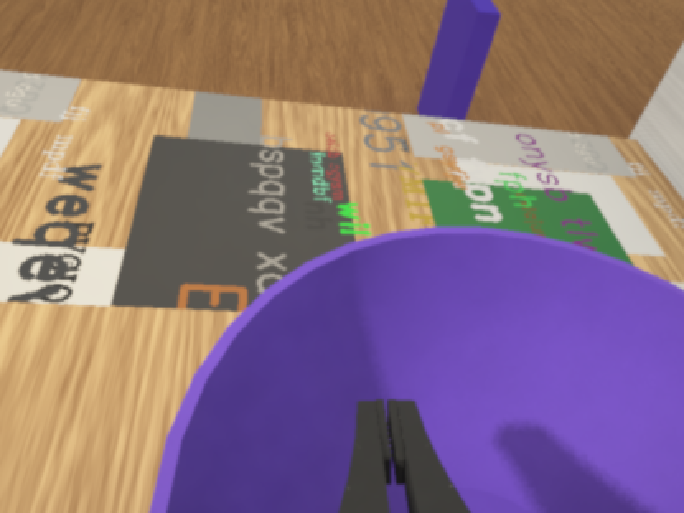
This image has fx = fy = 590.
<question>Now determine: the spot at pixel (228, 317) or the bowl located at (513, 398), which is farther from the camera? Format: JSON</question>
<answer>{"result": "spot at pixel (228, 317)"}</answer>
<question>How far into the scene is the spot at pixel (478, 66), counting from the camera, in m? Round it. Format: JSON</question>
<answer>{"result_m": 1.86}</answer>
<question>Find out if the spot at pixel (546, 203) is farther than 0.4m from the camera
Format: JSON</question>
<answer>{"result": false}</answer>
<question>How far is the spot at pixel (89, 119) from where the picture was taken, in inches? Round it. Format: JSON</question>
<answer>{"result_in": 13}</answer>
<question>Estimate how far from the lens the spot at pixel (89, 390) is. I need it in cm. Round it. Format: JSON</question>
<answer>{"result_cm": 20}</answer>
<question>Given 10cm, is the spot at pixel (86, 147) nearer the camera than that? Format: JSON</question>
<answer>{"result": false}</answer>
